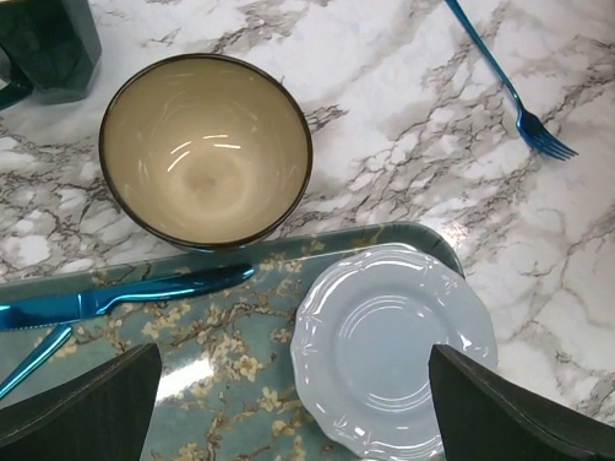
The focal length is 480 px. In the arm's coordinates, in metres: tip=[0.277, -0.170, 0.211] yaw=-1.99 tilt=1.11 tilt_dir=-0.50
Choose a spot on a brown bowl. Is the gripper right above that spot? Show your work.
Brown bowl: pixel (206, 151)
Spot straight below the gripper: (261, 384)
Offset right in the picture ≈ -0.043 m
Offset up in the picture ≈ 0.164 m
Picture right, in the arm's axes = (cos(yaw), sin(yaw)) = (cos(-1.99), sin(-1.99)) = (-0.407, -0.913)
Picture up, in the arm's axes = (-sin(yaw), cos(yaw)) = (0.913, -0.407)
Move = offset right × picture right + offset up × picture up = -0.043 × (-0.407, -0.913) + 0.164 × (0.913, -0.407) = (0.167, -0.027) m
New position = tip + move = (0.277, -0.170) + (0.167, -0.027) = (0.444, -0.197) m
Distance to move = √(0.167² + (-0.027)²) = 0.169 m
Lined up (within 0.02 m)? 0.169 ≥ 0.02, so no
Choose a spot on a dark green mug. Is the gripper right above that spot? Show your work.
Dark green mug: pixel (37, 41)
Spot straight below the gripper: (261, 384)
Offset right in the picture ≈ -0.138 m
Offset up in the picture ≈ 0.192 m
Picture right, in the arm's axes = (cos(yaw), sin(yaw)) = (cos(-1.99), sin(-1.99)) = (-0.407, -0.913)
Picture up, in the arm's axes = (-sin(yaw), cos(yaw)) = (0.913, -0.407)
Move = offset right × picture right + offset up × picture up = -0.138 × (-0.407, -0.913) + 0.192 × (0.913, -0.407) = (0.231, 0.048) m
New position = tip + move = (0.277, -0.170) + (0.231, 0.048) = (0.508, -0.122) m
Distance to move = √(0.231² + 0.048²) = 0.236 m
Lined up (within 0.02 m)? 0.236 ≥ 0.02, so no
